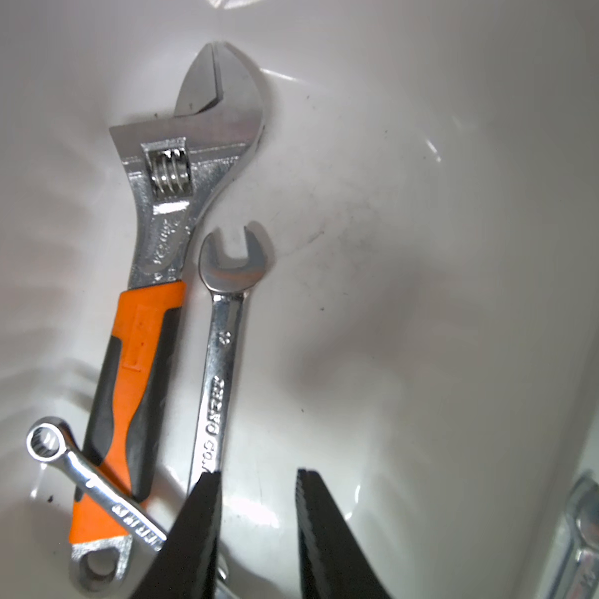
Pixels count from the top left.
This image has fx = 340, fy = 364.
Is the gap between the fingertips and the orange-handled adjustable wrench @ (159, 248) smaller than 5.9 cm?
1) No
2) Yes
1)
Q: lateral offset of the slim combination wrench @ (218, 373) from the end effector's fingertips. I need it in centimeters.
left: 1.5 cm
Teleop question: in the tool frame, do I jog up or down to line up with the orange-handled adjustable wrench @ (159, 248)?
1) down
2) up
2)
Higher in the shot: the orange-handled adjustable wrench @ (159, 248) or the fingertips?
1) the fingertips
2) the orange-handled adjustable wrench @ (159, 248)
2)
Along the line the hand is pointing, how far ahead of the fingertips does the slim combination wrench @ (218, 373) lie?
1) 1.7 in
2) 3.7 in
1)
